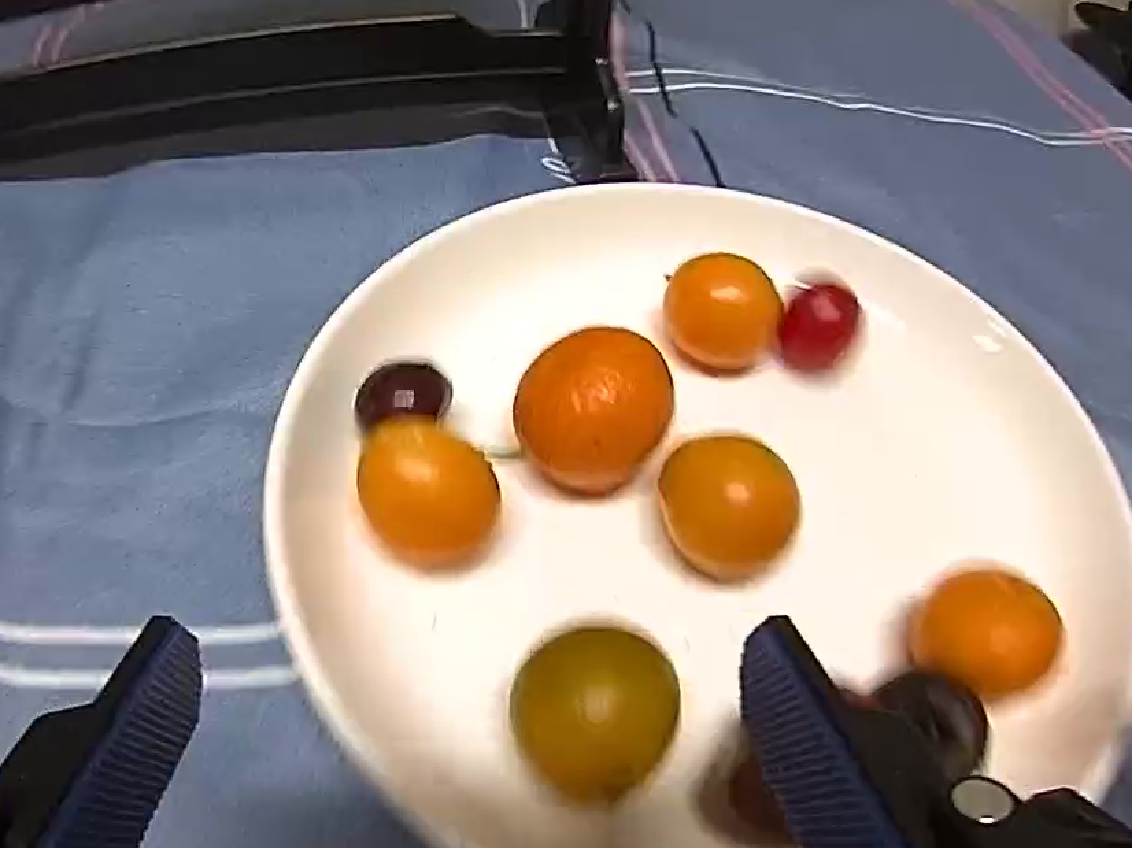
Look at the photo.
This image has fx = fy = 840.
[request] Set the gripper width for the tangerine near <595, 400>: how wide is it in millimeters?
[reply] 39
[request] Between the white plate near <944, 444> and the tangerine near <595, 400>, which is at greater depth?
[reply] white plate
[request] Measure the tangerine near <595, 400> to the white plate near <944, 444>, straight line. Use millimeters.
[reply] 132
